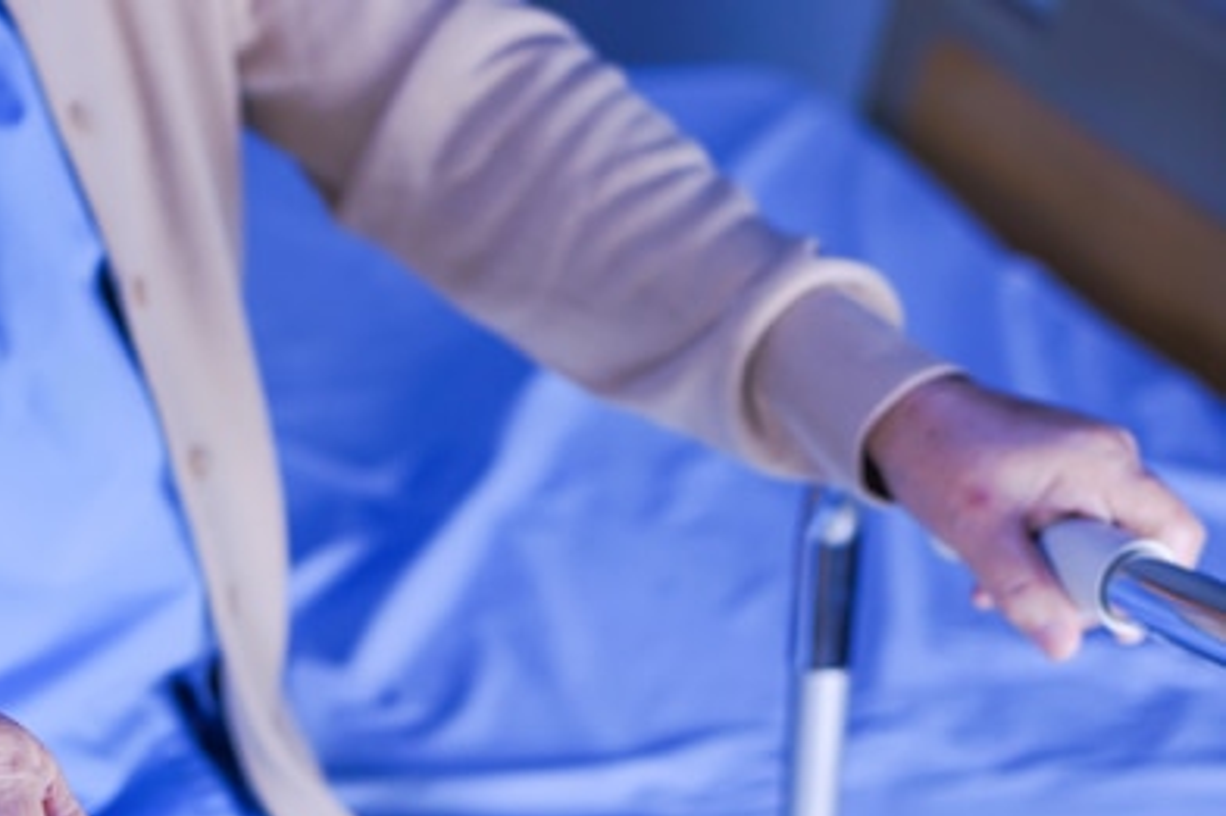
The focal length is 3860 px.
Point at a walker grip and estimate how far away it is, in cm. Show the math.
Pixel: (1096, 567)
Edge pixels: (1064, 520), (1143, 636)
Size in the image = sqrt((1143 - 1064)^2 + (636 - 520)^2) = 140 px
Actual size: about 4.7 cm
Distance from the camera = focal length * actual size / size in the image = 3860 * 4.7 / 140 = 129.6 cm
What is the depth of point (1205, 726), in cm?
190.1
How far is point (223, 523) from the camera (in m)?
1.514
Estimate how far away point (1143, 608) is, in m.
1.276
